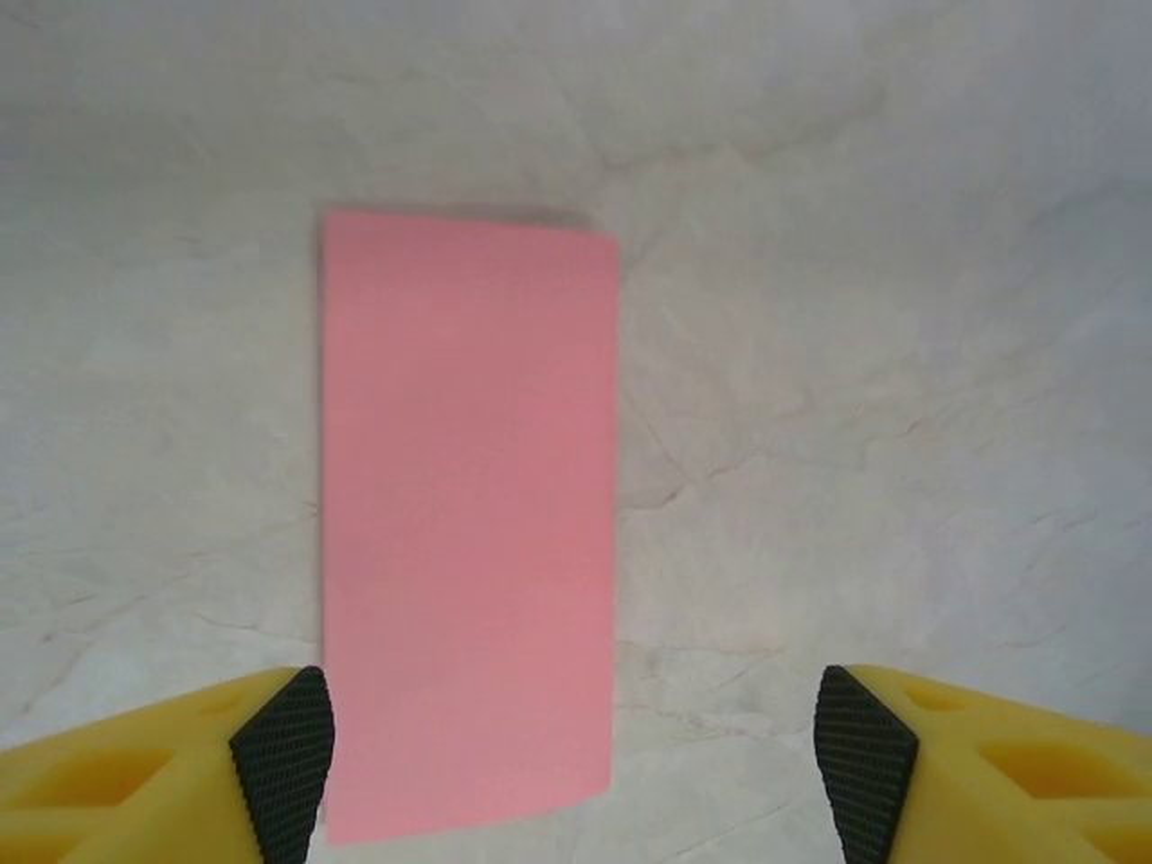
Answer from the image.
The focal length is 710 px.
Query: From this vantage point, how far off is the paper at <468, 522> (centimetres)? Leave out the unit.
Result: 23.5
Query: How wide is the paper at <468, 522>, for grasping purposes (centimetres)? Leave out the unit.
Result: 10.2
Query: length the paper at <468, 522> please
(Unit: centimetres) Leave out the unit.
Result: 20.3
